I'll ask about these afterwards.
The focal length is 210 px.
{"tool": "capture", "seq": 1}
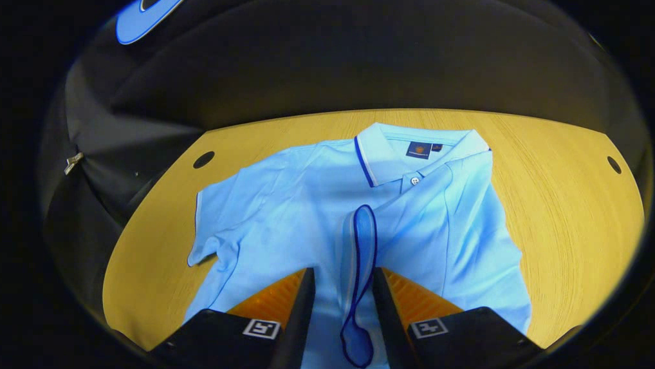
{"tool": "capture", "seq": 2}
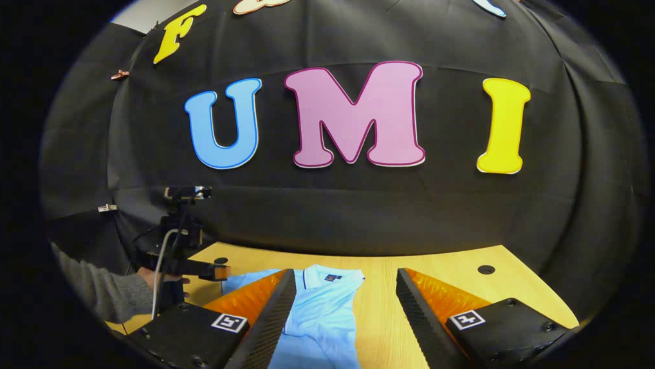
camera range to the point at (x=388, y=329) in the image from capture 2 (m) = 0.29
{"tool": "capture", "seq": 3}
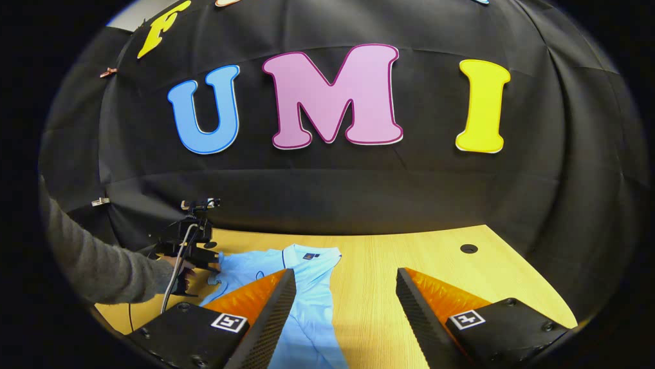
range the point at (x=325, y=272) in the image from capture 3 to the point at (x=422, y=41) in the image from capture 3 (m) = 0.72
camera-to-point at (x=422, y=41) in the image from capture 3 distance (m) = 0.37
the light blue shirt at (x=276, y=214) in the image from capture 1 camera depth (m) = 0.21
